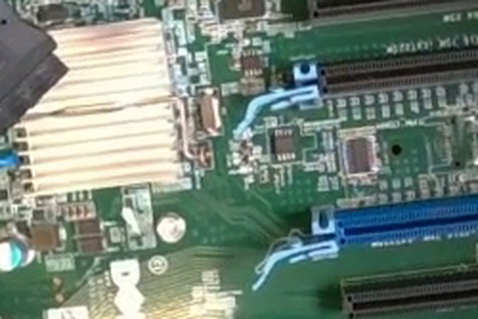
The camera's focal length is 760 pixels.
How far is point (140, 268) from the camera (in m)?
0.216
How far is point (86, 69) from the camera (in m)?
0.202
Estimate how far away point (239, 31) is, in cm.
21.3
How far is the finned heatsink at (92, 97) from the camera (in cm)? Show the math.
Real size ≈ 4.3 cm
Endpoints: (85, 28), (103, 187)
Apparent size = √((103 - 85)² + (187 - 28)²) = 160 px
Distance = focal length · real size / apparent size = 760 · 4.3 / 160 = 20.4 cm
